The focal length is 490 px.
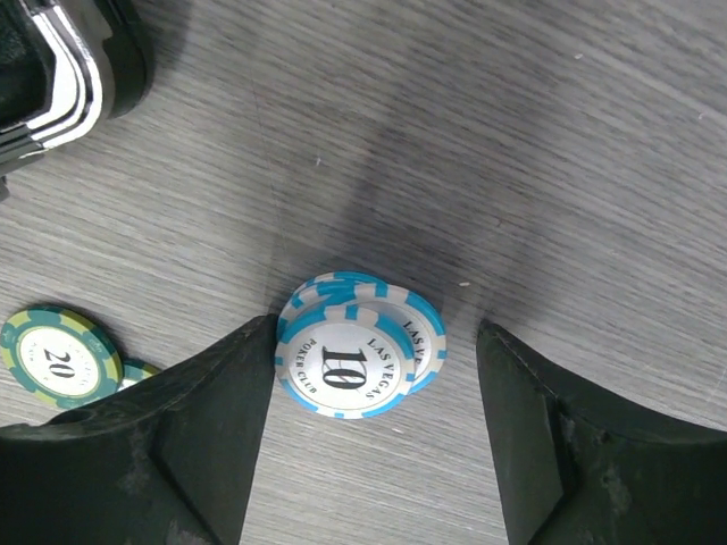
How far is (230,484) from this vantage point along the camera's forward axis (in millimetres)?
107

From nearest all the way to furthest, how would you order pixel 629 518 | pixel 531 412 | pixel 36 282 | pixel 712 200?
pixel 629 518 → pixel 531 412 → pixel 712 200 → pixel 36 282

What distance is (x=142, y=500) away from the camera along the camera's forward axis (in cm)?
6.9

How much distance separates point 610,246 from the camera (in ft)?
0.433

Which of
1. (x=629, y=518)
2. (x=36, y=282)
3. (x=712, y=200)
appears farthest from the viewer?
(x=36, y=282)

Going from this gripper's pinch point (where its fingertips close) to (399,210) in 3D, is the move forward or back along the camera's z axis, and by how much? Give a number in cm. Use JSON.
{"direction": "back", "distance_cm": 1.8}

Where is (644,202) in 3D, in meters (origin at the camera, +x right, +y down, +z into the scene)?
(0.073, -0.018, 0.125)

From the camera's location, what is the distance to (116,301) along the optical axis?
15.3 cm

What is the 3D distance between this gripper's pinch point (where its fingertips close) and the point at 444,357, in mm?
26

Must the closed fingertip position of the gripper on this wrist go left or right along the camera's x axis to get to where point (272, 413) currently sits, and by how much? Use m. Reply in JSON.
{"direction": "left", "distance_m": 0.035}

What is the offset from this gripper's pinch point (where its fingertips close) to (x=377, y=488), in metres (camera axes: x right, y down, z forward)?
(0.003, 0.068, 0.042)

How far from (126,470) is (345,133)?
0.087m

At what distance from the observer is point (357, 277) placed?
0.140 metres

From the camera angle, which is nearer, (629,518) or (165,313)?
(629,518)

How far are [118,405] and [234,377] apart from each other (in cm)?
3.1

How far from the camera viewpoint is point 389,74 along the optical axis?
0.374 feet

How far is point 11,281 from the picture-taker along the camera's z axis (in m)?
0.152

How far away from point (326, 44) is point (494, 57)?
0.038 m

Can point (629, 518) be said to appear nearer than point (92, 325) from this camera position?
Yes

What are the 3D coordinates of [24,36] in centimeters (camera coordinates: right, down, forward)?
(-7.3, -5.1, 10.8)

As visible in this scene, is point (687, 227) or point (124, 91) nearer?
point (124, 91)

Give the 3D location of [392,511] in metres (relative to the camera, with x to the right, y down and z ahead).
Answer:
(0.012, 0.097, 0.199)

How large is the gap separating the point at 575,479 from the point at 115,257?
132mm

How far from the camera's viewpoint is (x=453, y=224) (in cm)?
13.2

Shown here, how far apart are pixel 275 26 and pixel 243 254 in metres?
0.061

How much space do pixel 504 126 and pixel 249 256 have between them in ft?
0.254

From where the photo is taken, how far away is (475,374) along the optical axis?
0.158m
